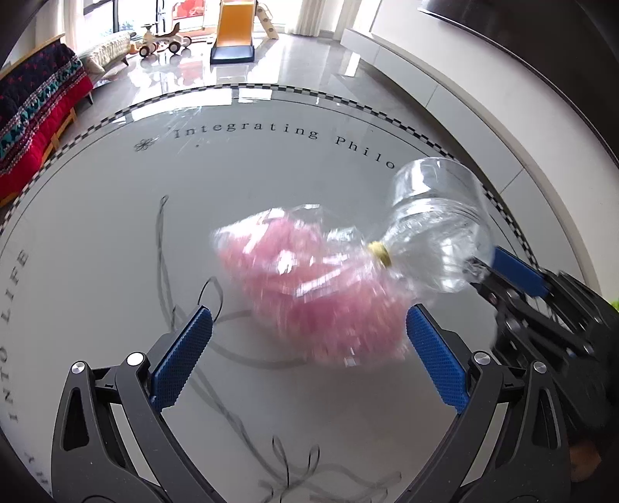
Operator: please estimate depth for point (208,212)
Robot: 172 millimetres
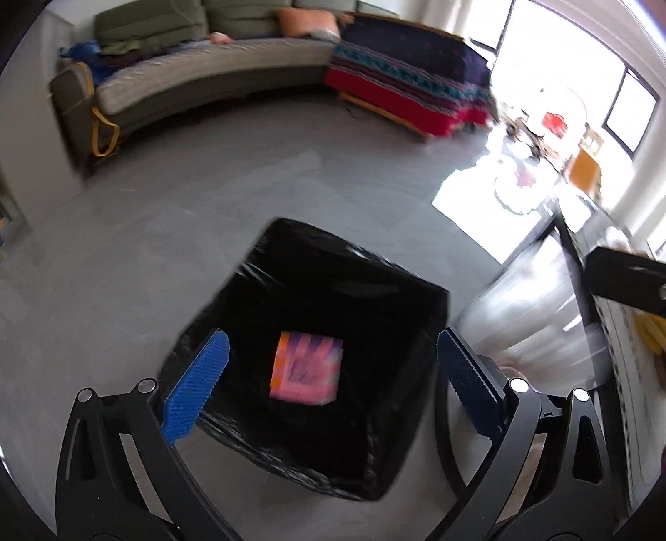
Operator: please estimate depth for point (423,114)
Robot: 1134 millimetres
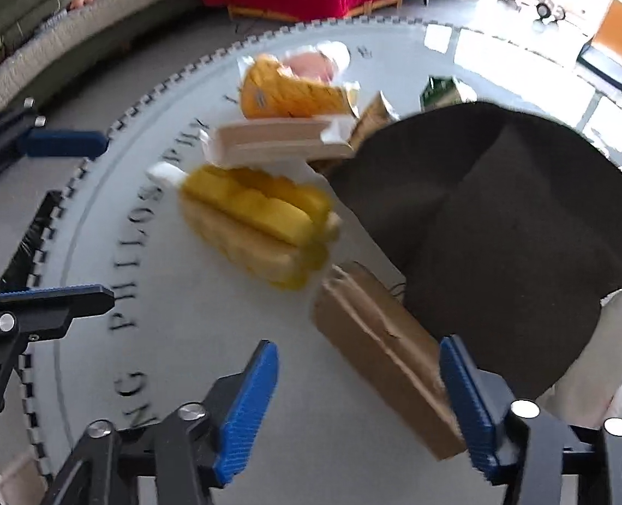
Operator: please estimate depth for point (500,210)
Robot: 134 millimetres
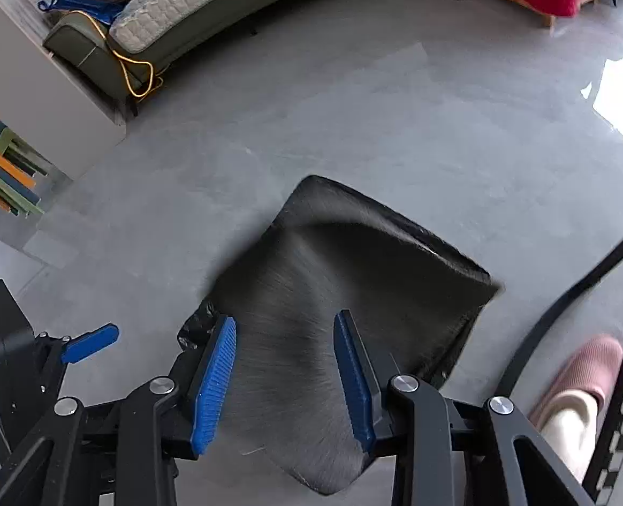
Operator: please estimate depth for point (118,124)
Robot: 1137 millimetres
